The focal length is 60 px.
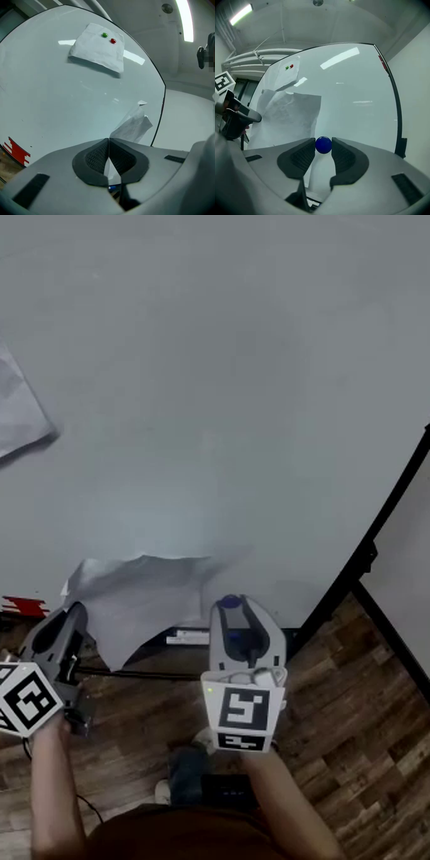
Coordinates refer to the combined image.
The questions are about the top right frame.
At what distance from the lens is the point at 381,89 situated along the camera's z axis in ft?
0.561

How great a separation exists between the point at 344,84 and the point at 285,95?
20.5 cm

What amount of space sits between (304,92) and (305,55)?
35.8 centimetres

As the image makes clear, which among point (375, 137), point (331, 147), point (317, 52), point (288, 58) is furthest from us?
point (288, 58)

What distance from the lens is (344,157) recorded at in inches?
2.66

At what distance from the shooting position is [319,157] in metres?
0.167

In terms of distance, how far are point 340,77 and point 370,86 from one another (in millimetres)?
121

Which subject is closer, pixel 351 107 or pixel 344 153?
pixel 344 153

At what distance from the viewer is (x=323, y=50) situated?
13.75 inches

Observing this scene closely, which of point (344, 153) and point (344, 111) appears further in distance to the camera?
point (344, 111)

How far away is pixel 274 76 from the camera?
17.01 inches

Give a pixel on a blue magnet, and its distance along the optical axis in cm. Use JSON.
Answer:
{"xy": [323, 145], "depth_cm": 10.2}

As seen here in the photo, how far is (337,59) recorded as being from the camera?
27.7 cm

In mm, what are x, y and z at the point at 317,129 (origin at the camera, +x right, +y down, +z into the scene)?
(-17, 70, 197)

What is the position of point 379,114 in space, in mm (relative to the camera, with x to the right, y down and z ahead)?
(176, 23, 154)

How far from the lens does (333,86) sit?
230 mm

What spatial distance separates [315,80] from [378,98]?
256 millimetres

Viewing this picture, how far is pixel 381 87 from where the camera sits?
6.82 inches
